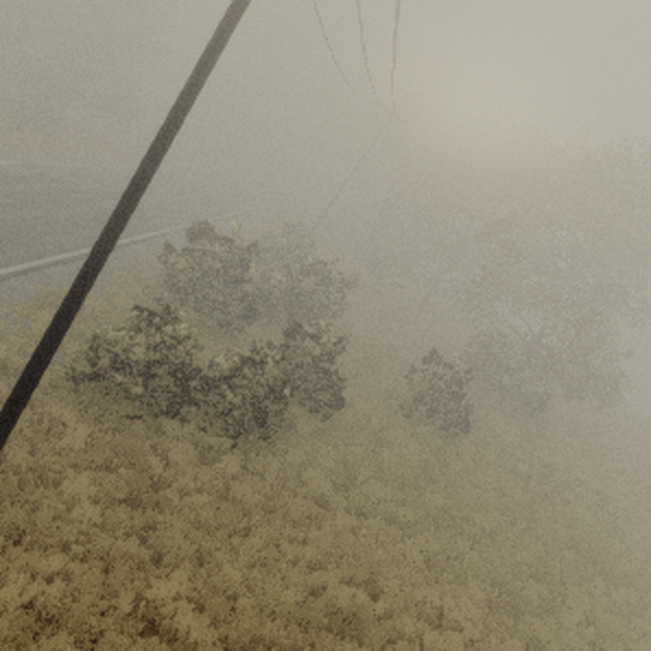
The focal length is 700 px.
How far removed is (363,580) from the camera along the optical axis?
616 inches

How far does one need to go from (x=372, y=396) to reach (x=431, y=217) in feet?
58.8

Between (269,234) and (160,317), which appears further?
(269,234)

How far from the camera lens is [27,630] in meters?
10.6

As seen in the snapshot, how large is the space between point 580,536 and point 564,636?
21.6 ft

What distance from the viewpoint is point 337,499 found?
57.4 ft

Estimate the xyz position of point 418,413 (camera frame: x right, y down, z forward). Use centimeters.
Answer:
(372, 326, 2709)

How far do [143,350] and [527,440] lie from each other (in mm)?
18515

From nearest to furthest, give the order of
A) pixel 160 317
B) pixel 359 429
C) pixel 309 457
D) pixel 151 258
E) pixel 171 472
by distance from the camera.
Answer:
pixel 171 472, pixel 160 317, pixel 309 457, pixel 359 429, pixel 151 258

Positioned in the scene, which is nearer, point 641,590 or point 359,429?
point 641,590

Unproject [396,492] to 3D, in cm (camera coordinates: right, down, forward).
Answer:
(208, 436, 1950)

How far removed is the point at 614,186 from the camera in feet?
109

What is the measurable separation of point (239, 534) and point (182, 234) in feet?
85.4

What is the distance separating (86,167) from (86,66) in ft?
44.3

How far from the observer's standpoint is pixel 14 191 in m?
30.6

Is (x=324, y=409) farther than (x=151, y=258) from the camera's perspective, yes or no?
No

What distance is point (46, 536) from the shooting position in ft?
42.2

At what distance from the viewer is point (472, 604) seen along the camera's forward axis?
16.2m

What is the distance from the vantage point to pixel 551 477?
26888 millimetres

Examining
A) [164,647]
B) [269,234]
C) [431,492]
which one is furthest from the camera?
[269,234]

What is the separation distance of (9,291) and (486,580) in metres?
15.0

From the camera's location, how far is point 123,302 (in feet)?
77.0

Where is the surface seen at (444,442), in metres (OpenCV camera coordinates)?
(4.40, 4.06, 25.29)
